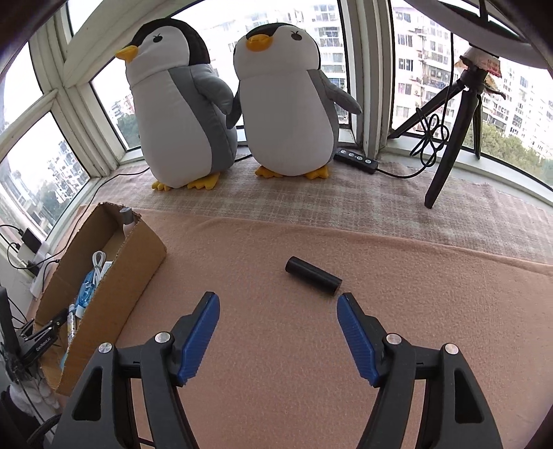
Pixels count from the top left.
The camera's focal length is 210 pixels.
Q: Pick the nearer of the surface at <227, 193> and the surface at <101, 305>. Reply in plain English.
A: Of the two, the surface at <227, 193> and the surface at <101, 305>, the one nearest the camera is the surface at <101, 305>.
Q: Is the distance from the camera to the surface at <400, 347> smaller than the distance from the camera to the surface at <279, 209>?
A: yes
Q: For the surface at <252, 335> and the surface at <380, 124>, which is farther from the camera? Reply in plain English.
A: Between the surface at <252, 335> and the surface at <380, 124>, the greater distance from the camera belongs to the surface at <380, 124>.
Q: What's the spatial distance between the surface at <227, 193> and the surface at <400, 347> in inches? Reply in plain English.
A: As the crow flies, the surface at <227, 193> to the surface at <400, 347> is 11.3 in.
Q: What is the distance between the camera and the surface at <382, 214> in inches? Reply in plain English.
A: Relative to the camera, the surface at <382, 214> sits at a depth of 8.9 in.
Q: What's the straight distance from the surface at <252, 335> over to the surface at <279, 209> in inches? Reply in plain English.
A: The surface at <279, 209> lies at a distance from the surface at <252, 335> of about 6.0 in.
